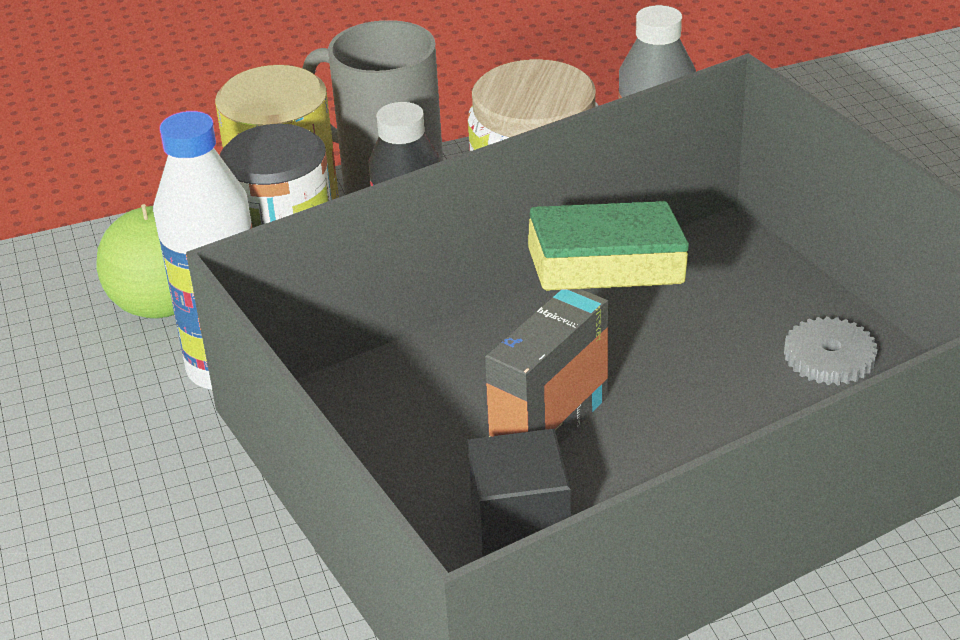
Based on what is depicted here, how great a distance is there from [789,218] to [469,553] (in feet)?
1.155

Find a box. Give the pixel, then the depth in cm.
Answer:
(550, 367), 91.6 cm

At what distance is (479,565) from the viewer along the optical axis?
28.74 inches

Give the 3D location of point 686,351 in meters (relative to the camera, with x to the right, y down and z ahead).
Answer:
(0.129, 0.020, 1.023)

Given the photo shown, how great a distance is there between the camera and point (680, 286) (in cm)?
107.6

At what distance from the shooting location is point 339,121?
114.2 centimetres

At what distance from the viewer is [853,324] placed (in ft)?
3.355

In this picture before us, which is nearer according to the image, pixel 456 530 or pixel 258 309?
pixel 456 530

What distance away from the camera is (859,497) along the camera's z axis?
0.864 m

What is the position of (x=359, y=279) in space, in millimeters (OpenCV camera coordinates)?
(-74, -25, 1002)

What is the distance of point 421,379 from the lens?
1.013 meters

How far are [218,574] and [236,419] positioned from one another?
106 millimetres

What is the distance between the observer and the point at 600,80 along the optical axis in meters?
2.562

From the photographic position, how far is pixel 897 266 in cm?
101.1

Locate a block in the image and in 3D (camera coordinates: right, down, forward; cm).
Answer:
(517, 486), at (2.0, 8.8, 86.6)

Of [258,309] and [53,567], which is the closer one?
[53,567]

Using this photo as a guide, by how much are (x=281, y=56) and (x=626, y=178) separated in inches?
66.14

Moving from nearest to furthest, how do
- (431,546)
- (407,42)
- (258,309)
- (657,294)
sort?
(431,546)
(258,309)
(657,294)
(407,42)

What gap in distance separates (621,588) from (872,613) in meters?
0.150
